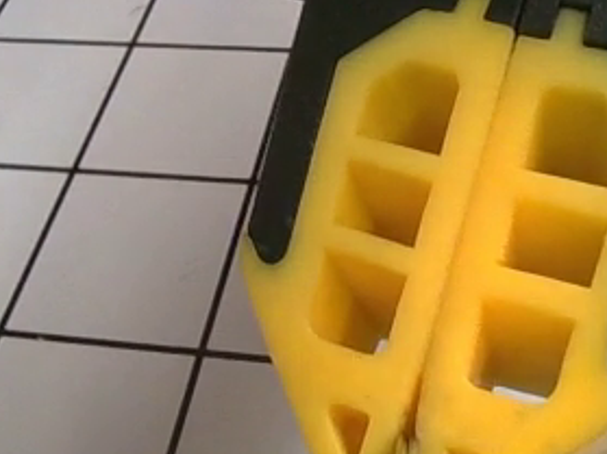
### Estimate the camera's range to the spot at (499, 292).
93 millimetres

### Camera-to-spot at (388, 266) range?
98 millimetres

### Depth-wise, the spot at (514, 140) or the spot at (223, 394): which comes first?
the spot at (514, 140)

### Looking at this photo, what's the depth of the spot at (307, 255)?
101 millimetres

